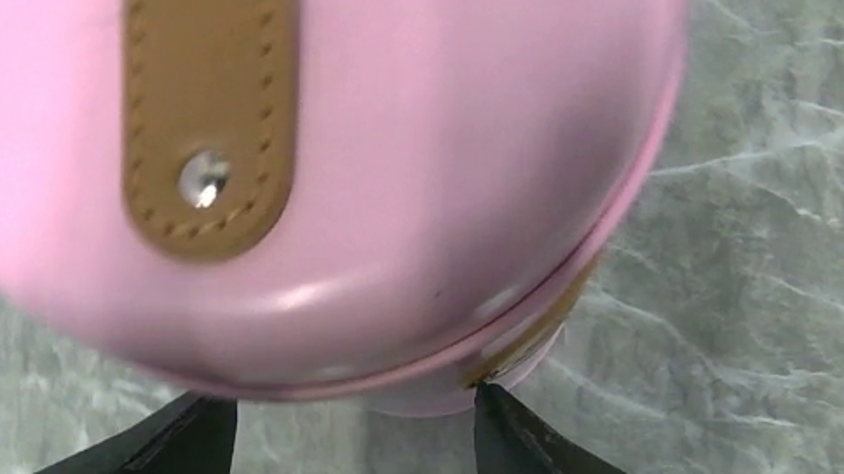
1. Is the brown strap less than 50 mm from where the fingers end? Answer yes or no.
No.
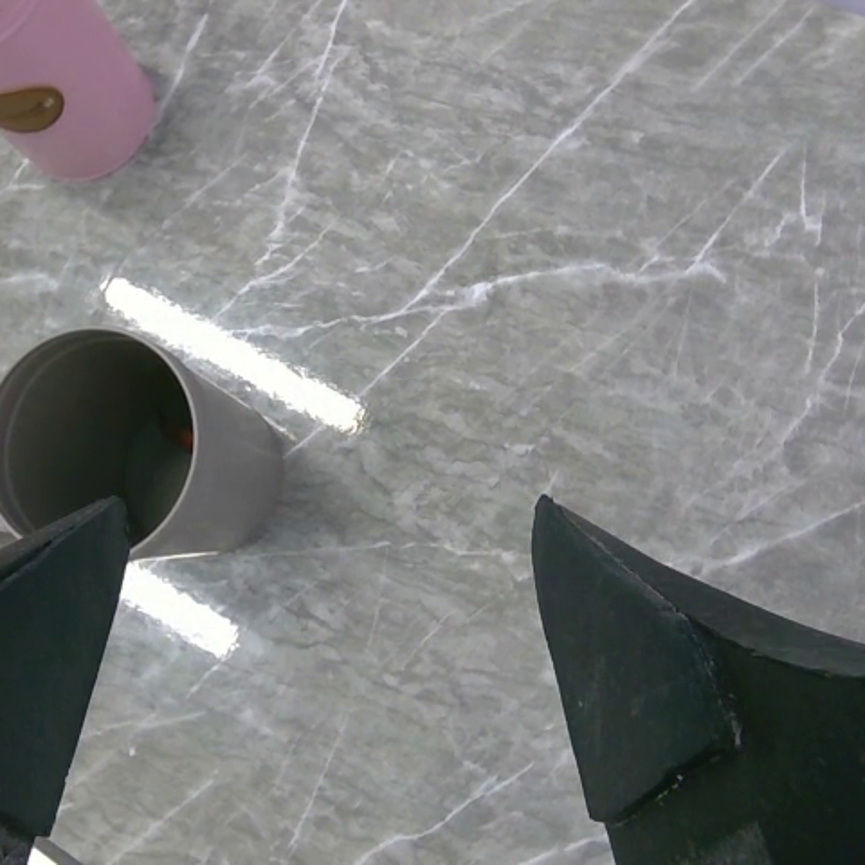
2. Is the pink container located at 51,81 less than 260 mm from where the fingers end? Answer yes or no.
No.
